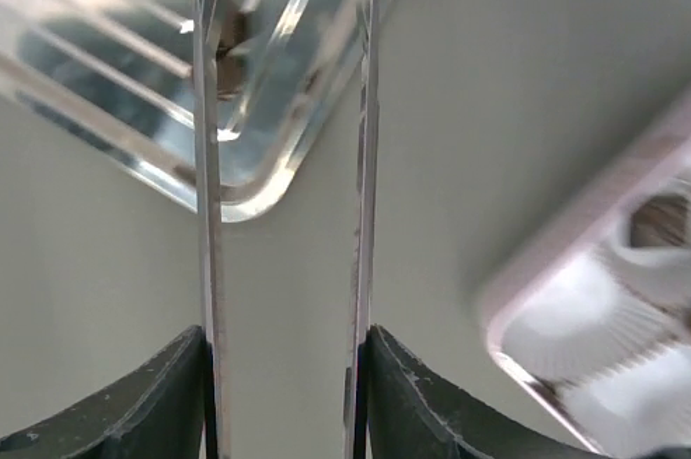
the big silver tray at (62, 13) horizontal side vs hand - Left.
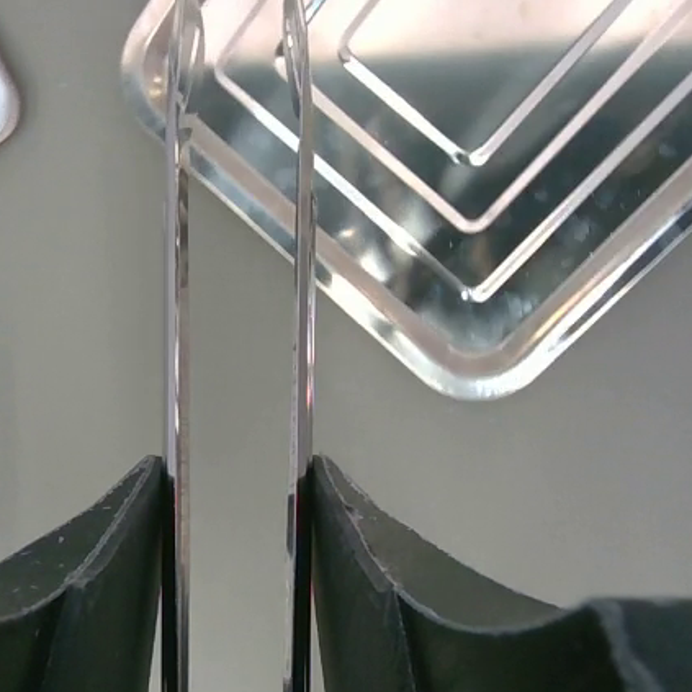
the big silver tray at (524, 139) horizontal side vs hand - Right.
